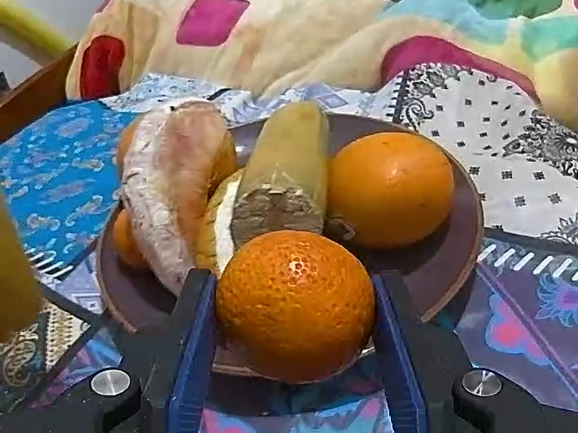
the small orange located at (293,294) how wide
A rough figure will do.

I'd put it at 3 centimeters.

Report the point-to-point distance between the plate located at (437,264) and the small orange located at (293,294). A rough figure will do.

Looks like 14 centimeters.

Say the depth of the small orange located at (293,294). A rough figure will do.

It's about 10 centimeters away.

